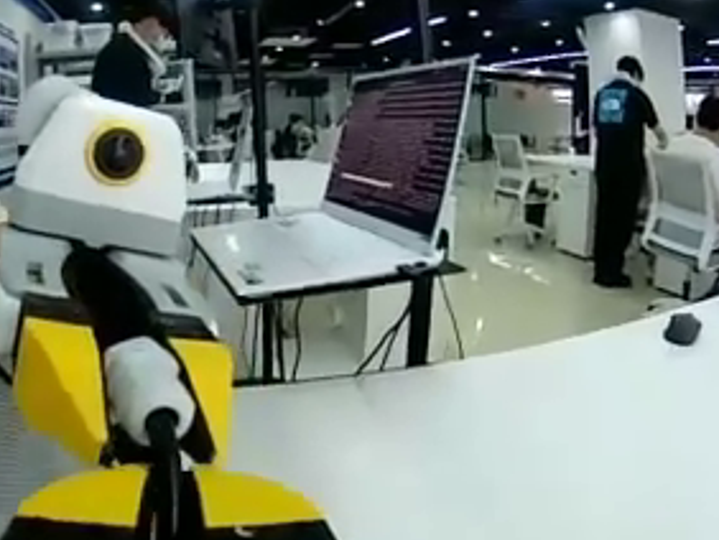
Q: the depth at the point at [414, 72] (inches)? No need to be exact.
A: Around 29 inches.
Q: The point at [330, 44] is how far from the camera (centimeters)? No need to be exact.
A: Around 489 centimeters.
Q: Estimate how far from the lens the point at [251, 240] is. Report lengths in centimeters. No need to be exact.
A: Around 75 centimeters.
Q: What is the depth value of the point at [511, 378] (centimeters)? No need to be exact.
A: Around 69 centimeters.
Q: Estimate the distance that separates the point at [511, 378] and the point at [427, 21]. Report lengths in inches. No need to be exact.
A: Around 20 inches.
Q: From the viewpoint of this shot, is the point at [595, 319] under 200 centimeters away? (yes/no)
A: No.
